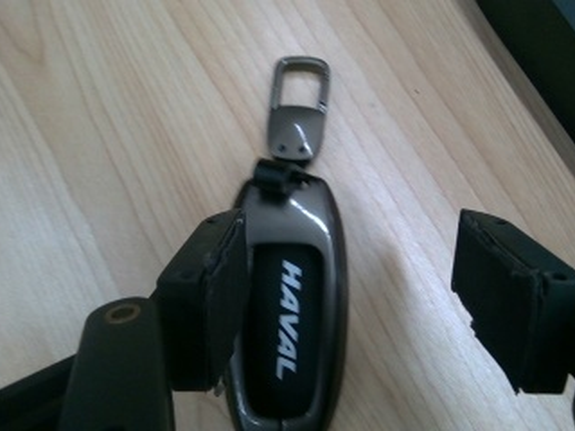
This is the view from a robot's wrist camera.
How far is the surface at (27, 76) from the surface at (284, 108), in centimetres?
about 10.3cm
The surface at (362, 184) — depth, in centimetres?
about 14.4cm
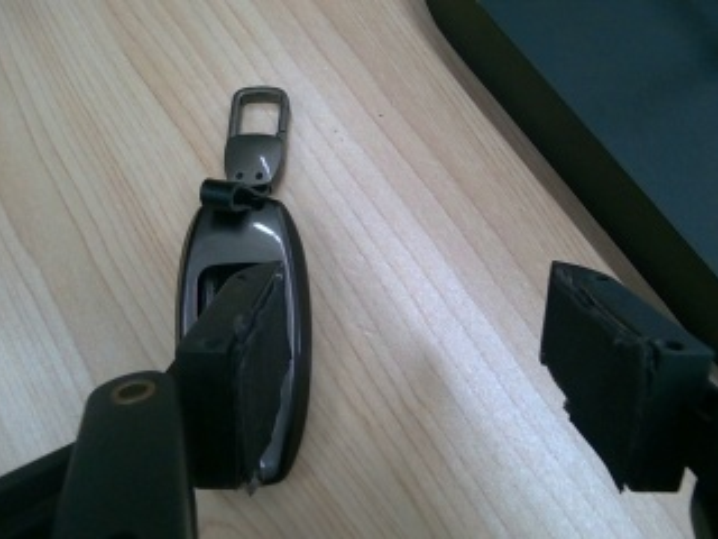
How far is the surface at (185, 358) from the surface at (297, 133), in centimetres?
about 13.1cm
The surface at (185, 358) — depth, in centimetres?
about 7.0cm
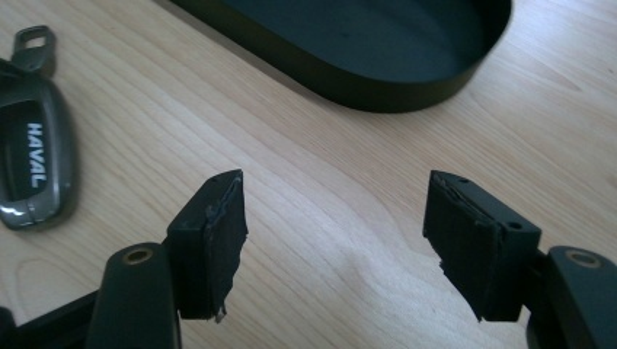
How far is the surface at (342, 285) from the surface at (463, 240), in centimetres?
about 8.5cm
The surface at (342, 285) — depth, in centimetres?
about 15.3cm
